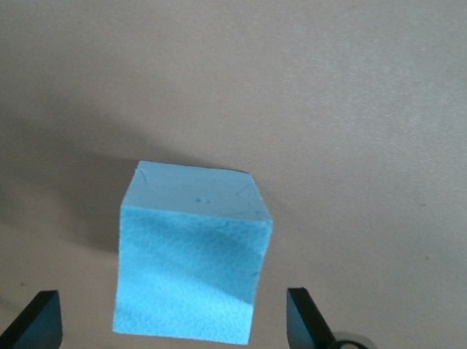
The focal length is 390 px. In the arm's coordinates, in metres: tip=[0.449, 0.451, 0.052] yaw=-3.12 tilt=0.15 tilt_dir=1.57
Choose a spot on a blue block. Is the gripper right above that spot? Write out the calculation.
Blue block: pixel (195, 225)
Spot straight below the gripper: (174, 297)
Error right in the picture ≈ 0.010 m
Error up in the picture ≈ 0.040 m
Picture right, in the arm's axes = (cos(yaw), sin(yaw)) = (cos(-3.12), sin(-3.12)) = (-1.000, -0.022)
Picture up, in the arm's axes = (-sin(yaw), cos(yaw)) = (0.022, -1.000)
Move = error right × picture right + error up × picture up = 0.010 × (-1.000, -0.022) + 0.040 × (0.022, -1.000) = (-0.009, -0.040) m
Target = tip + move = (0.449, 0.451) + (-0.009, -0.040) = (0.440, 0.411) m
Length of the move = √((-0.009)² + (-0.040)²) = 0.041 m
Lined up (within 0.02 m)? 0.041 ≥ 0.02, so no
